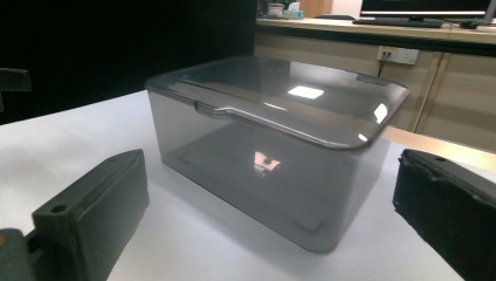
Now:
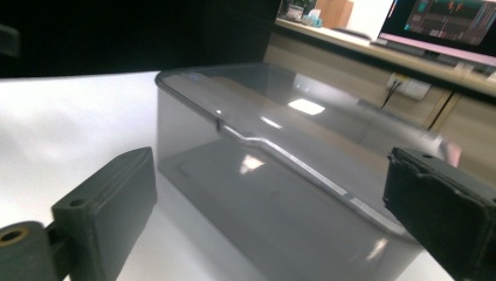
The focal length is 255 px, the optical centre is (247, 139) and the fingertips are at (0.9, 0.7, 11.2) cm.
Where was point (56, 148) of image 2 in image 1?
[76, 162]
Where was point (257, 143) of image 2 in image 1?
[228, 111]
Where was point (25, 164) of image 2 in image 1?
[53, 179]
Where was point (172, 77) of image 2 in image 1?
[158, 79]
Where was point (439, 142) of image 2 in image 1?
[403, 90]
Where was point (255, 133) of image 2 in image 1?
[228, 105]
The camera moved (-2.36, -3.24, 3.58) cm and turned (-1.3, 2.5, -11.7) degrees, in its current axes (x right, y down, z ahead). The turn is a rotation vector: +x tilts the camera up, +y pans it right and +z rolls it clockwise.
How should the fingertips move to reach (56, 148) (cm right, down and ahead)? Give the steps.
Match in image 1: (76, 162)
Lens distortion: small
Corrected for the turn = (76, 162) rotated by (1.3, -2.5, 11.7) degrees = (59, 119)
Parallax in y = 119 - 148 = -29 px
Pixels from centre = 119 - 139 = -20 px
Depth = (focal length * move down - pixels from centre * move ahead) / parallax = (255 * (-3.24) - (-20) * 3.58) / (-29) = (-826.2 - (-71.6)) / (-29) = -754.6 / (-29) = 26.0 cm
Right of the camera ~ -19.7 cm
Down from the camera ~ 0.8 cm
From the fingertips = (right, down, depth) - fingertips = (-19.7, 0.8, 26.0) - (0.9, 0.7, 11.2) = (-20.6, 0.1, 14.8) cm
Between the fingers? no
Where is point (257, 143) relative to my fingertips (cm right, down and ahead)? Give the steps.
Match in image 1: (228, 111)
Lens distortion: small
Corrected for the turn = (228, 111) rotated by (1.3, -2.5, 11.7) degrees = (223, 101)
Parallax in y = 101 - 143 = -42 px
Pixels from centre = 101 - 139 = -38 px
Depth = (focal length * move down - pixels from centre * move ahead) / parallax = (255 * (-3.24) - (-38) * 3.58) / (-42) = (-826.2 - (-136.04)) / (-42) = -690.16 / (-42) = 16.4 cm
Right of the camera = (x - centre x) * depth / focal length = (257 - 247) * 16.4 / 255 = 0.6 cm
Down from the camera = (y - centre y) * depth / focal length = (143 - 139) * 16.4 / 255 = 0.3 cm
From the fingertips = (right, down, depth) - fingertips = (0.6, 0.3, 16.4) - (0.9, 0.7, 11.2) = (-0.3, -0.4, 5.2) cm
Between the fingers? no
